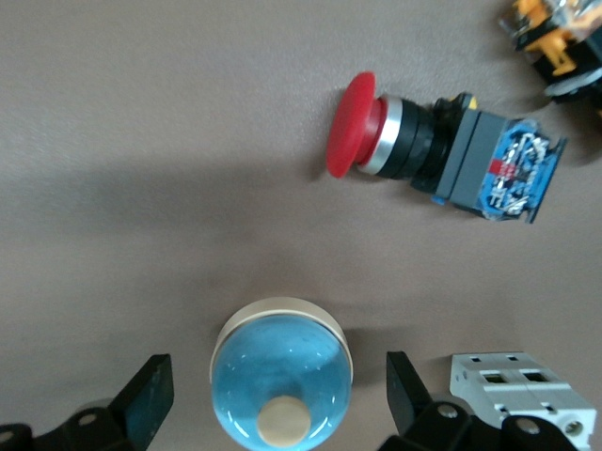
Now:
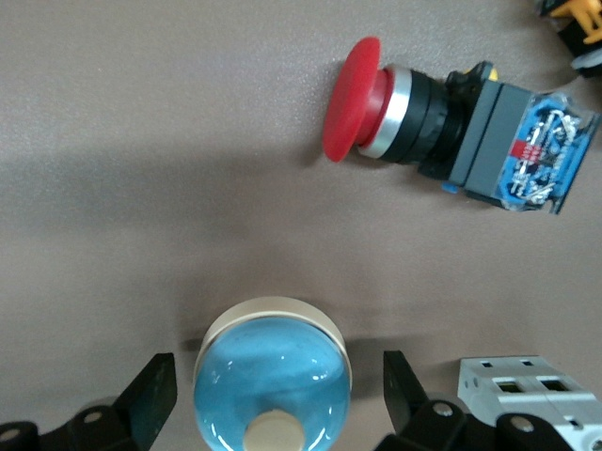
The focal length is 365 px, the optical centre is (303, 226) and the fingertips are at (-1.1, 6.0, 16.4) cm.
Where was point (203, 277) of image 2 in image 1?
[218, 279]
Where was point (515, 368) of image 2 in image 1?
[501, 363]
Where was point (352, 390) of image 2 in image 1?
[353, 382]
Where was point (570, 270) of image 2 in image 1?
[549, 273]
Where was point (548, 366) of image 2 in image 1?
[532, 361]
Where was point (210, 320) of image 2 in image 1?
[225, 318]
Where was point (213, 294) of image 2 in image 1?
[227, 295]
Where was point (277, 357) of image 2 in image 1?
[286, 350]
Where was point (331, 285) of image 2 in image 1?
[334, 286]
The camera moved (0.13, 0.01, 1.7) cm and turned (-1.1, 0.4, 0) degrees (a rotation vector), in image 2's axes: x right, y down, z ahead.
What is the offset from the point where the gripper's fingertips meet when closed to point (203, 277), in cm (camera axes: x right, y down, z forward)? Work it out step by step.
Same point in image 1: (218, 279)
Lens distortion: small
Corrected for the turn = (218, 279) rotated by (1.1, -0.4, 0) degrees = (216, 272)
Disparity in x = 216 − 203 = 13 px
Pixels from centre = 216 − 303 = -87 px
Depth = (focal length × move right − pixels from centre × move ahead) ÷ disparity = (365 × 0.13 − (-87) × 1.7) ÷ 13 = (47.45 − (-147.9)) ÷ 13 = 195.35 ÷ 13 = 15.0 cm
Right of the camera = (x − centre x) × depth ÷ focal length = (203 − 303) × 15.0 ÷ 365 = -4.1 cm
Down from the camera = (y − centre y) × depth ÷ focal length = (277 − 226) × 15.0 ÷ 365 = 2.1 cm
Offset = (right, down, depth) − fingertips = (-4.1, 2.1, 15.0) − (-1.1, 6.0, 16.4) = (-3.0, -3.9, -1.4) cm
Is that point where the fingertips would close? no
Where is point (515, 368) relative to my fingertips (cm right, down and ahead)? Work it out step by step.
Same point in image 1: (501, 363)
Lens distortion: small
Corrected for the turn = (501, 363) rotated by (1.1, -0.4, 0) degrees = (496, 355)
Disparity in x = 496 − 515 = -19 px
Pixels from centre = 496 − 303 = 193 px
Depth = (focal length × move right − pixels from centre × move ahead) ÷ disparity = (365 × 0.13 − 193 × 1.7) ÷ (-19) = (47.45 − 328.1) ÷ (-19) = -280.65 ÷ (-19) = 14.8 cm
Right of the camera ≈ 8.8 cm
Down from the camera ≈ 5.8 cm
Offset = (right, down, depth) − fingertips = (8.8, 5.8, 14.8) − (-1.1, 6.0, 16.4) = (9.9, -0.2, -1.6) cm
Is that point where the fingertips would close? no
